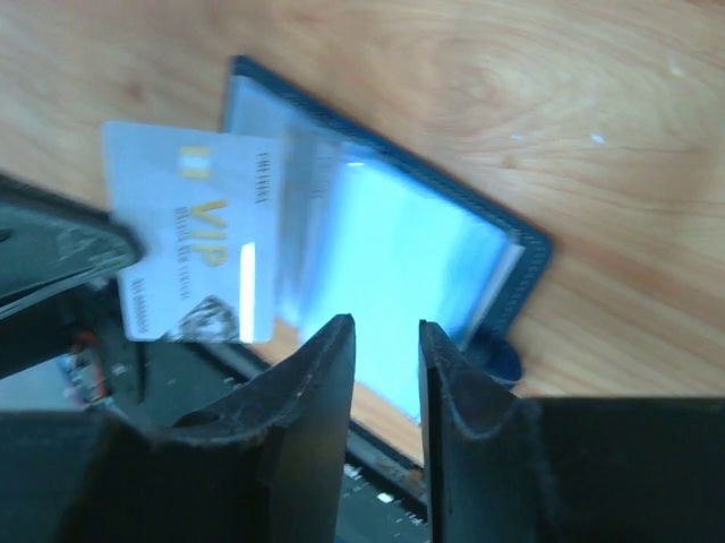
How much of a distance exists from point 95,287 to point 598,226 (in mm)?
350

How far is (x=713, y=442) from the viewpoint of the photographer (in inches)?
1.18

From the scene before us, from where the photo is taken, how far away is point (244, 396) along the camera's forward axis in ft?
0.293

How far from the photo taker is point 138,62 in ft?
0.849

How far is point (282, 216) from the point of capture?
0.696ft

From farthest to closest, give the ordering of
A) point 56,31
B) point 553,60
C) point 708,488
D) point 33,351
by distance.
point 33,351 → point 56,31 → point 553,60 → point 708,488

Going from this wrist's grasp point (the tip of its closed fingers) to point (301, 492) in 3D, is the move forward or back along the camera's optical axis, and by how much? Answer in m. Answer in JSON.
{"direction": "back", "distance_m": 0.067}

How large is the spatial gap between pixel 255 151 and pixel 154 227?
0.145ft

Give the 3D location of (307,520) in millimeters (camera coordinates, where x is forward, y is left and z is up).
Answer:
(86, 9, -44)

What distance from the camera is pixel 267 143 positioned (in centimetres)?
16.5

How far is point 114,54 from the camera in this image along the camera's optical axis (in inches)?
10.63

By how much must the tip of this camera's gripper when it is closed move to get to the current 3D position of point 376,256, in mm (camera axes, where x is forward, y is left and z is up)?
(37, 1, 23)

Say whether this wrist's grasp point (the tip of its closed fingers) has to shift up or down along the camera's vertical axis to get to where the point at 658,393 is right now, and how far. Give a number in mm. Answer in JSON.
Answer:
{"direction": "down", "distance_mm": 22}

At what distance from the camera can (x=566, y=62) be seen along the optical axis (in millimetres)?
134

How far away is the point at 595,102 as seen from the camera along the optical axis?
0.436 feet

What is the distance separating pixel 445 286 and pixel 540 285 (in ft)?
0.108

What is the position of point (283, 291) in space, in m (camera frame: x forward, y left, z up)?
(0.226, 0.035, -0.009)

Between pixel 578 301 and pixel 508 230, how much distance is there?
33 millimetres

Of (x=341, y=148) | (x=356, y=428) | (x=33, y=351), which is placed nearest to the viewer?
(x=341, y=148)

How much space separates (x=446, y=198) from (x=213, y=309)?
0.099 meters

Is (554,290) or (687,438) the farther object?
(554,290)

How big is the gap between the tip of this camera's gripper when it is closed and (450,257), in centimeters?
3.7

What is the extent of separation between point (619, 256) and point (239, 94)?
161 millimetres

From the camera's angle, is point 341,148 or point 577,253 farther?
point 341,148

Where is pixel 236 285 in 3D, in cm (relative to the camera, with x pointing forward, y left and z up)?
(18.9, 4.7, -0.5)

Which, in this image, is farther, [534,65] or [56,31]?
[56,31]

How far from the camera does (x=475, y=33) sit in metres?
0.148
